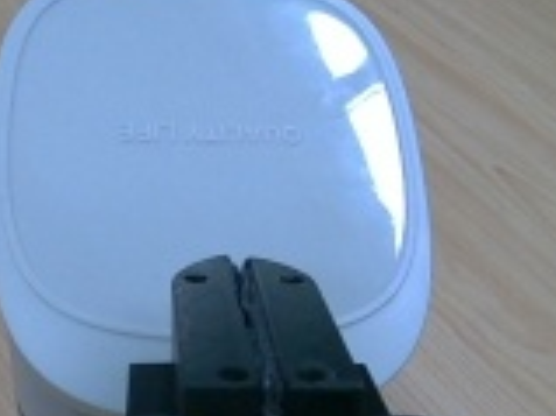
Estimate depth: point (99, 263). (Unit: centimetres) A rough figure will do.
12 centimetres.
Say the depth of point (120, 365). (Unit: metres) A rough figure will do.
0.11 metres.
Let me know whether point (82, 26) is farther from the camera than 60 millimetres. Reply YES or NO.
YES.
